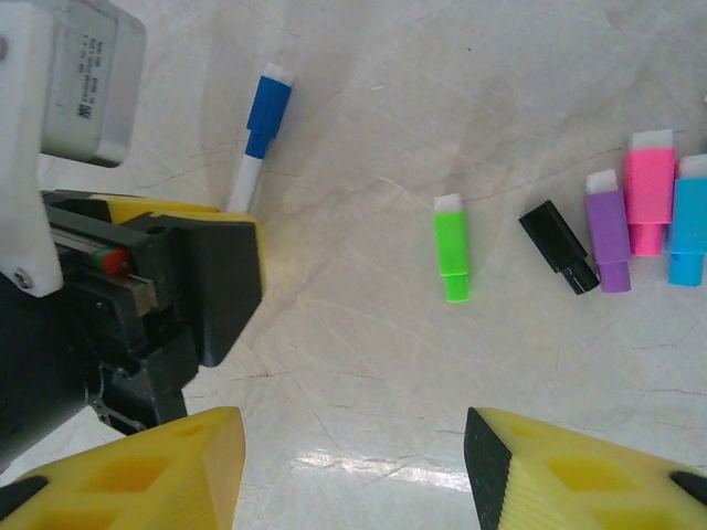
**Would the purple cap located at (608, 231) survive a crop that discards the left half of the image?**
yes

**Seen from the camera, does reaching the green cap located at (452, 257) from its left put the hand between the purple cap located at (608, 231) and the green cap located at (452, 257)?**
no

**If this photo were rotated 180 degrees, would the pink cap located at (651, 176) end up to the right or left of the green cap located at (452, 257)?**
left

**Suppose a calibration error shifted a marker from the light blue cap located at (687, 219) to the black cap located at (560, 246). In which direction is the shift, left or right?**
left

